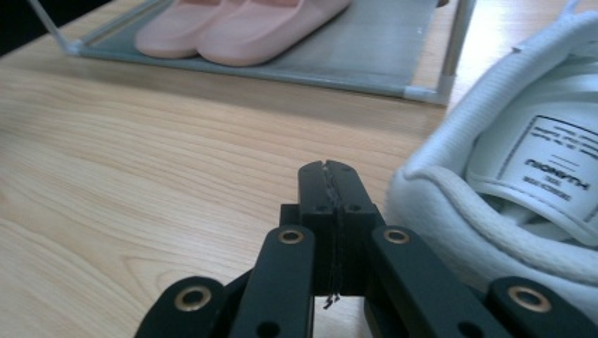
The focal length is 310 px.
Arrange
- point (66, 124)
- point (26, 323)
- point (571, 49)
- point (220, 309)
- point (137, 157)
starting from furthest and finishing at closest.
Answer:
point (66, 124) > point (137, 157) > point (26, 323) > point (571, 49) > point (220, 309)

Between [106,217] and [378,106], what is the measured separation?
8.85 inches

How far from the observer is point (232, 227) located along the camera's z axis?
197 millimetres

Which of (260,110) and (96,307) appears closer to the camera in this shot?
(96,307)

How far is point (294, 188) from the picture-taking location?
0.694 ft

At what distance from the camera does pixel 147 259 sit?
0.620 ft

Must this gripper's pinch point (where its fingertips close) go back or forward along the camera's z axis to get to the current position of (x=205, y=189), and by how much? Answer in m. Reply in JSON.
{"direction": "forward", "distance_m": 0.109}

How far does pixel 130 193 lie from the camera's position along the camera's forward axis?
22.8 cm

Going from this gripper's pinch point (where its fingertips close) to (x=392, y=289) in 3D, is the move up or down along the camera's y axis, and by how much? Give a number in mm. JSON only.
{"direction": "down", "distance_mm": 17}

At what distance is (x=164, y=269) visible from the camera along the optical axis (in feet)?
0.60

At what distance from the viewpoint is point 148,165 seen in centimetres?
24.6

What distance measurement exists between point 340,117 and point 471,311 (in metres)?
0.22

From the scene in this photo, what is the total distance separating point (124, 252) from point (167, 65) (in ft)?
0.77

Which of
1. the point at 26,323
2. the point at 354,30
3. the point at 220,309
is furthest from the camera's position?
the point at 354,30

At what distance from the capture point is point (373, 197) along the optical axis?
198 millimetres

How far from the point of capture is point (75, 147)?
0.28 metres

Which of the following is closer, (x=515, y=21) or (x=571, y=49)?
(x=571, y=49)

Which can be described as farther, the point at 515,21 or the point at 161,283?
the point at 515,21

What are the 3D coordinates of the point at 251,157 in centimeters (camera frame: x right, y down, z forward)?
(-3.6, -0.9, 23.7)

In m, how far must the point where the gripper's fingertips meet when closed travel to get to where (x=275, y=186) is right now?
0.10

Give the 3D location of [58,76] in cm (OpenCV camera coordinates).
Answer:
(-29.7, -11.4, 37.7)

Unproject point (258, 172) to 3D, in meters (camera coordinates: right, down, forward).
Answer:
(-0.029, 0.003, 0.226)

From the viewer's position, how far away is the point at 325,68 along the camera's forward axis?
0.30 metres

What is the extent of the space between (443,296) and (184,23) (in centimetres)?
38.7

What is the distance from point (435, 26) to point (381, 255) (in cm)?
35.0

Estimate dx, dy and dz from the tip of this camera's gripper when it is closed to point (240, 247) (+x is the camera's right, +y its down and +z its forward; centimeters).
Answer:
(-4.4, 4.2, 7.4)

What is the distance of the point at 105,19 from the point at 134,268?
484 millimetres
